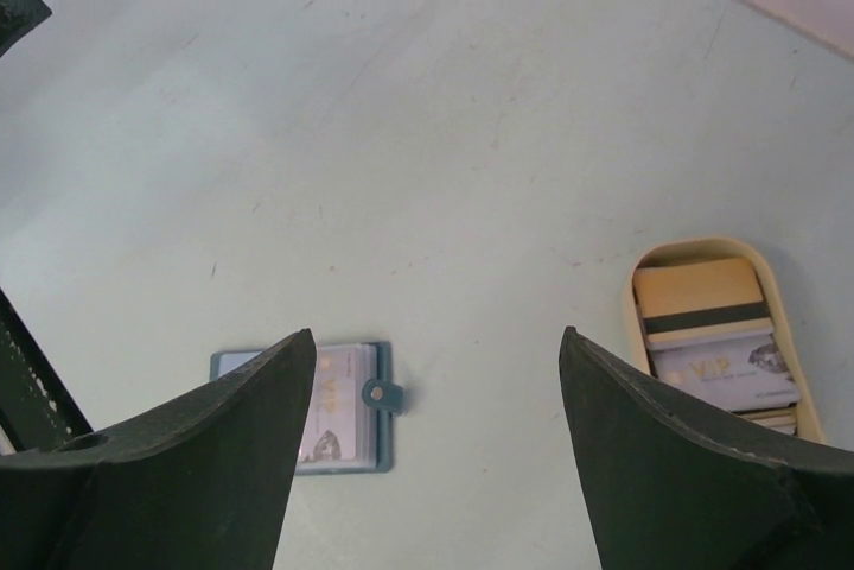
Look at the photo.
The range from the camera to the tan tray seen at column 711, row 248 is 379 mm.
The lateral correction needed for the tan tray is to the right.
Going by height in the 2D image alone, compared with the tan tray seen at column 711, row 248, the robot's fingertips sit lower.
